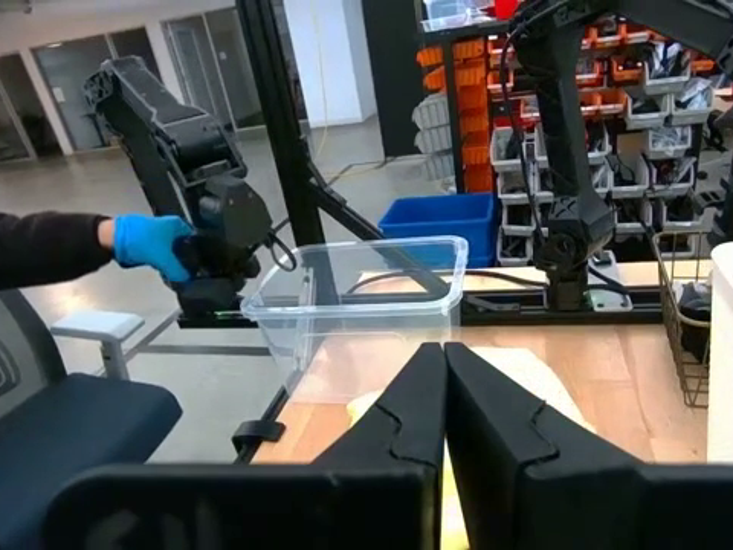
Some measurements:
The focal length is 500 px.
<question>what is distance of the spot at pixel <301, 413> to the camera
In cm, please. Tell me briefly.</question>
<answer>I'd estimate 62 centimeters.</answer>
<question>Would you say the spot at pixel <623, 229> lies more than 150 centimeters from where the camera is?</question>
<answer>yes</answer>
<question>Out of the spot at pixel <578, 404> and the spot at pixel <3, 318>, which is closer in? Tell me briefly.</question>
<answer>The closer one is the spot at pixel <578, 404>.</answer>
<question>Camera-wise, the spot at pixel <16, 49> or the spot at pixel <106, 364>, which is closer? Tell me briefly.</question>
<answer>It looks like the spot at pixel <106, 364> is nearer.</answer>
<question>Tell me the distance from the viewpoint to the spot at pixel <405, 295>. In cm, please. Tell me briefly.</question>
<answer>71 centimeters or so.</answer>
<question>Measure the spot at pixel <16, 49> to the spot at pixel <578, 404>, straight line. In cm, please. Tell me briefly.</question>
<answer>It's about 618 centimeters.</answer>
